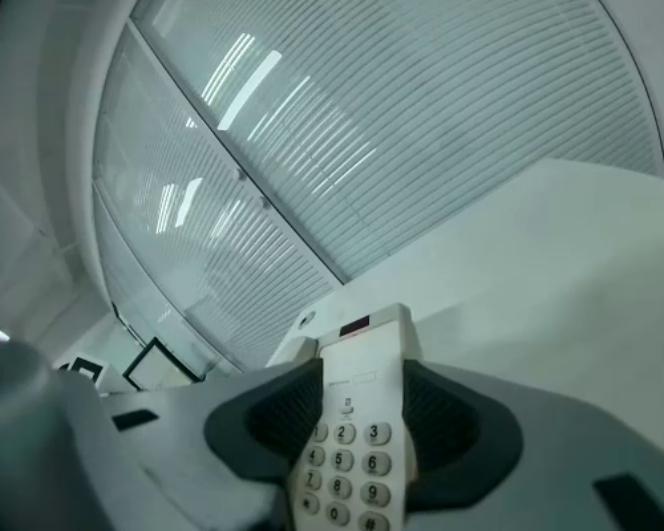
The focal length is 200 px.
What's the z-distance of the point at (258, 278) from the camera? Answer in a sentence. From where the picture was taken, the point at (258, 278) is about 0.716 meters away.
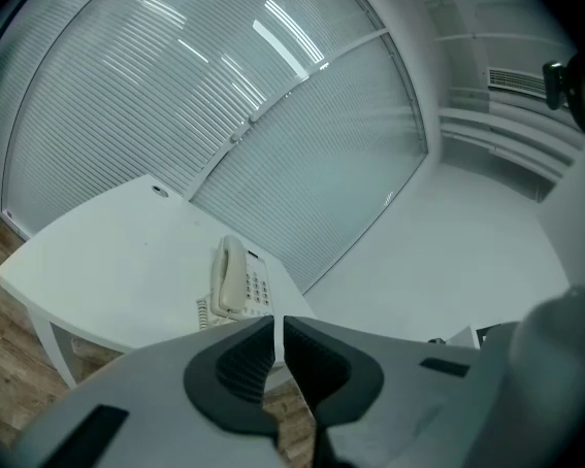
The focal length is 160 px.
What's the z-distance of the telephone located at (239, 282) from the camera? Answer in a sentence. From where the picture was taken, the telephone located at (239, 282) is about 0.282 meters away.
